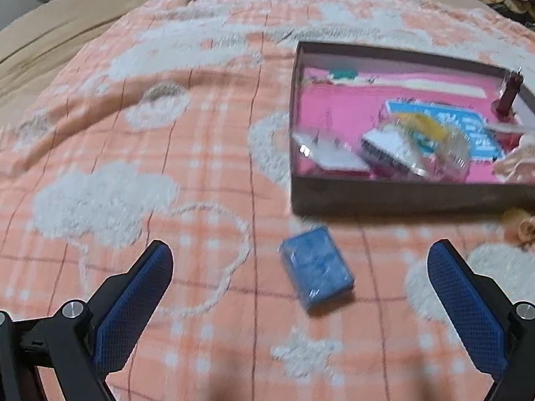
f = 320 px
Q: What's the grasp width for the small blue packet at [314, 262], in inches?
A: About 1.3 in.
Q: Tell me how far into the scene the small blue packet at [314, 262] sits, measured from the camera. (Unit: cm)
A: About 17.5 cm.
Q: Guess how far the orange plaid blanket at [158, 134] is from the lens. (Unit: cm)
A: About 28.8 cm.
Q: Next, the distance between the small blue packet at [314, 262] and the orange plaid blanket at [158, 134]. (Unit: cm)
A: About 20.3 cm.
